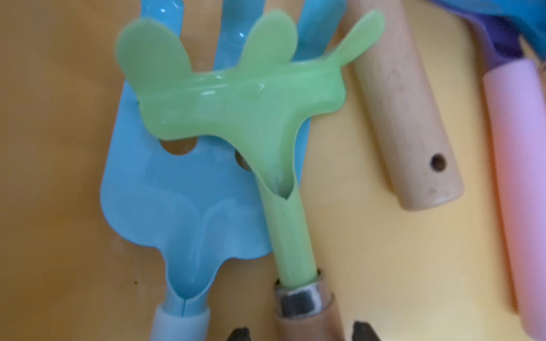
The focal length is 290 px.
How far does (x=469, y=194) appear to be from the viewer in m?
0.111

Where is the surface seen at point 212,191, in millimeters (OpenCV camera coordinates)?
(-20, 7, 102)

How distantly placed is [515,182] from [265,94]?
96 mm

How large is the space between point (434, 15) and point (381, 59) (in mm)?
43

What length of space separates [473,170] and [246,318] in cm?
10.6

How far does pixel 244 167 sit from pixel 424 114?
0.211 feet

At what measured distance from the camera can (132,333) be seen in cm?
10.8

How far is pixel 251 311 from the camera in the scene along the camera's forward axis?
0.351 feet

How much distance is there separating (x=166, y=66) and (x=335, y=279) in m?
0.089

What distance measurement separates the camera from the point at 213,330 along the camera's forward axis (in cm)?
10.6

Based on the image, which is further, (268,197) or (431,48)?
(431,48)

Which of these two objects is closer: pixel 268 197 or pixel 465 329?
pixel 268 197

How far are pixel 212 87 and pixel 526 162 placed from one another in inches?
4.36

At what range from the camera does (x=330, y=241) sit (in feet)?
0.357

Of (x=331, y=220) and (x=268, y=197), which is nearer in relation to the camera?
(x=268, y=197)

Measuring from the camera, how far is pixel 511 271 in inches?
4.31

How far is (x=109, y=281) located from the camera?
10.9cm

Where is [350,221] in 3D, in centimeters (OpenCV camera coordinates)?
(3.1, 1.9, 10.9)

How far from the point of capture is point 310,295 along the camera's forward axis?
0.081 metres

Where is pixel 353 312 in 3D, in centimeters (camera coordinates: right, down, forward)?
(3.2, 5.2, 10.8)

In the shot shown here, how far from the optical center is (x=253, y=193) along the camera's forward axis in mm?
102
